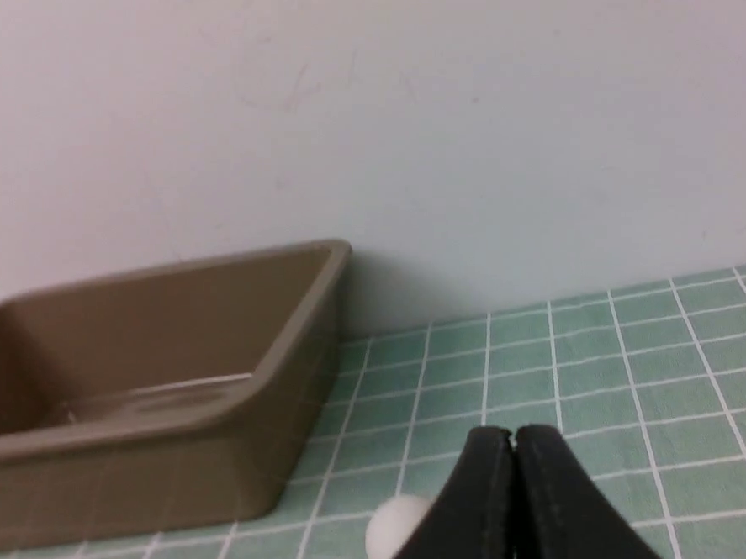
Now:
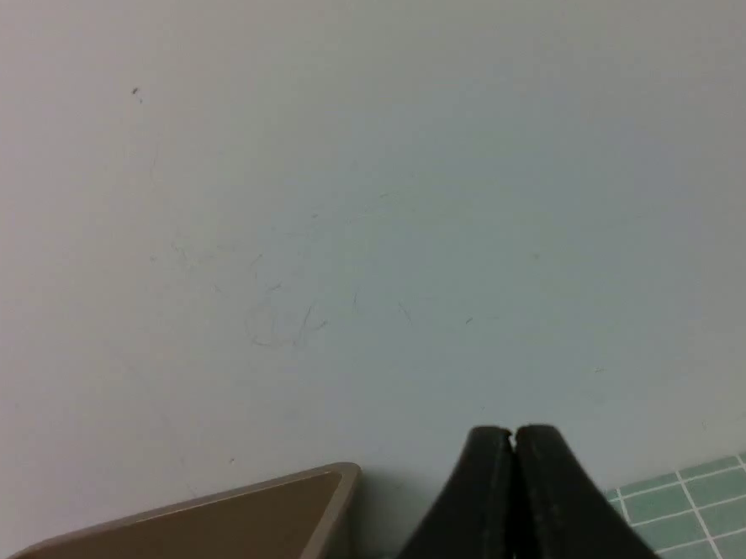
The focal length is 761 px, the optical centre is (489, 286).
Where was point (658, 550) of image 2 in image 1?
[643, 349]
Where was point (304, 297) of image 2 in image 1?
[297, 59]
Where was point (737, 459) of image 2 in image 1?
[733, 271]
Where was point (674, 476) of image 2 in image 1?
[667, 283]
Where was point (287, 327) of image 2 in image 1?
[278, 90]
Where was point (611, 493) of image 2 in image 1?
[601, 294]
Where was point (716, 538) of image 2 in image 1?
[703, 342]
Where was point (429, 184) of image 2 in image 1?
out of view
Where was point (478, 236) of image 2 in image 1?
[494, 6]
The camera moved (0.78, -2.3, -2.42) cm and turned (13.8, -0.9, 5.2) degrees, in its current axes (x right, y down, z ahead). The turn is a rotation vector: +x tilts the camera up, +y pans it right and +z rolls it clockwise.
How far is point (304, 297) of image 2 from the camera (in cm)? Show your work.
Same point in image 1: (297, 59)
Lens distortion: small
Corrected for the turn = (297, 59) rotated by (-13.8, 0.9, -5.2) degrees = (306, 266)
Parallax in y = 266 - 297 = -31 px
Pixels from centre = 266 - 286 = -20 px
Depth = (focal length * move down - pixels from centre * move ahead) / parallax = (761 * (-2.3) - (-20) * (-2.42)) / (-31) = (-1750.3 - 48.4) / (-31) = -1798.7 / (-31) = 58.0 cm
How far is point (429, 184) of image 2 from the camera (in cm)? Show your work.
Same point in image 1: out of view, so can't triangulate
Depth ~ 55.6 cm
